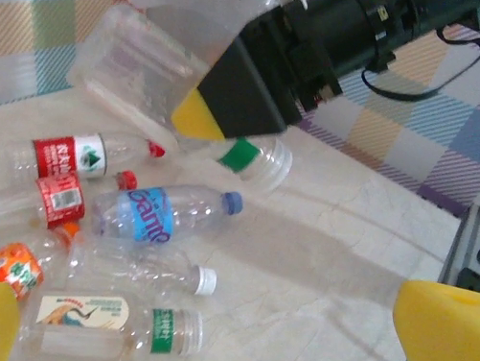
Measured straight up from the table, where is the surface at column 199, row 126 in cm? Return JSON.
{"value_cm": 26.2}
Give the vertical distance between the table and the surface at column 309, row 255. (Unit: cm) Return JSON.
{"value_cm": 0.0}
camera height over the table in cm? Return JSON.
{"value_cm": 37.9}
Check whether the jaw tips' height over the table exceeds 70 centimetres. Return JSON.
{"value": false}
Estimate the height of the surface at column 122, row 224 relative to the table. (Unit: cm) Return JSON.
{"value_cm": 5.5}
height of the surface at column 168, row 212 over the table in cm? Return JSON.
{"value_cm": 6.1}
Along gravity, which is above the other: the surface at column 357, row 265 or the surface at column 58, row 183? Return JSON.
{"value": "surface at column 58, row 183"}
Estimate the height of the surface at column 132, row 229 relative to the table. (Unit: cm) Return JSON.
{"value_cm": 5.2}
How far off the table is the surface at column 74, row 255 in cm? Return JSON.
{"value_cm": 3.6}
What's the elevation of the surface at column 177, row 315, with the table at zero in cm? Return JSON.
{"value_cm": 4.7}
